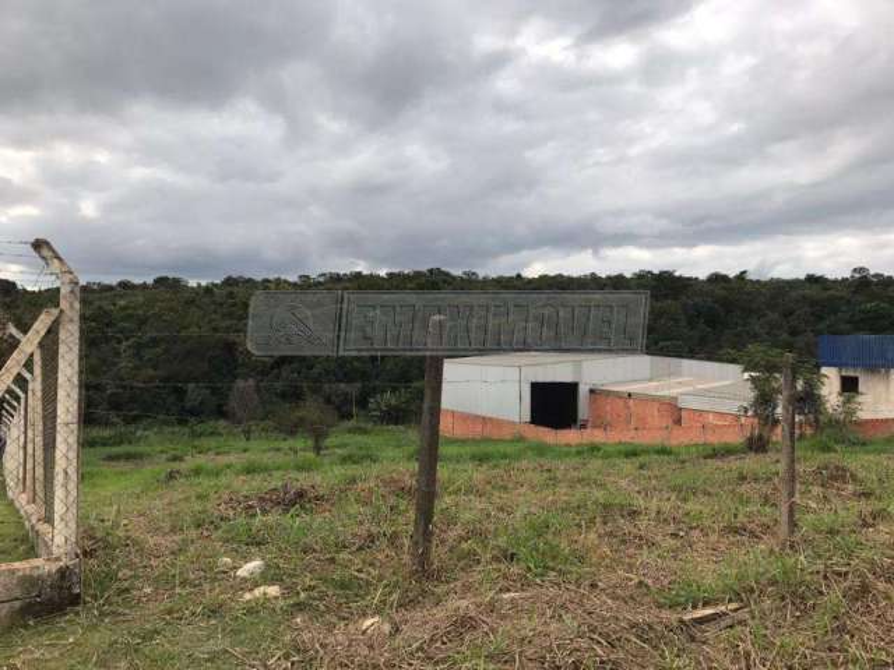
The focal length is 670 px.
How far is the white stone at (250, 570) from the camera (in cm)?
427.9
